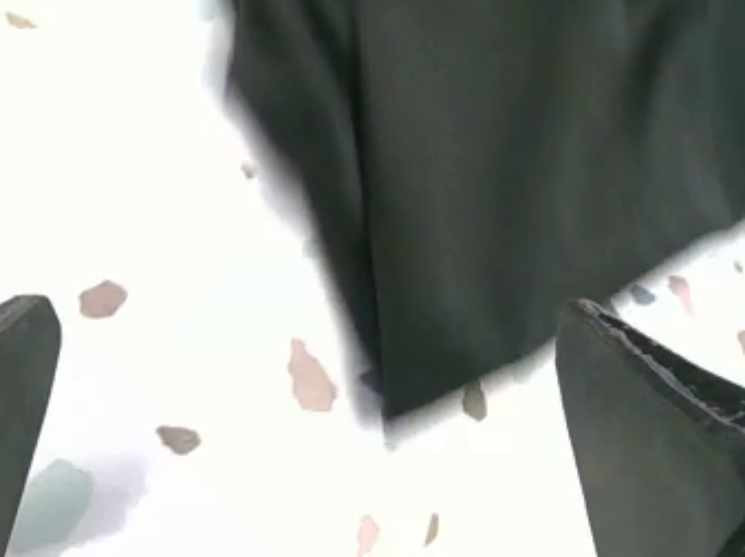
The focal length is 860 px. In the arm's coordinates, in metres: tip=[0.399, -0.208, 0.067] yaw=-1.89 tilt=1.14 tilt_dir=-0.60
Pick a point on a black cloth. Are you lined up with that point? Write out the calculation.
Black cloth: at (549, 38)
Spot straight below the gripper: (184, 330)
Gap right in the image ≈ 0.096 m
Gap up in the image ≈ 0.083 m
Image right, in the arm's axes = (cos(yaw), sin(yaw)) = (cos(-1.89), sin(-1.89)) = (-0.314, -0.949)
Image up, in the arm's axes = (-sin(yaw), cos(yaw)) = (0.949, -0.314)
Move = gap right × image right + gap up × image up = 0.096 × (-0.314, -0.949) + 0.083 × (0.949, -0.314) = (0.049, -0.117) m
Goal = tip + move = (0.399, -0.208) + (0.049, -0.117) = (0.448, -0.325) m
Length of the move = √(0.049² + (-0.117)²) = 0.127 m
Lined up (within 0.02 m)? 0.127 ≥ 0.02, so no
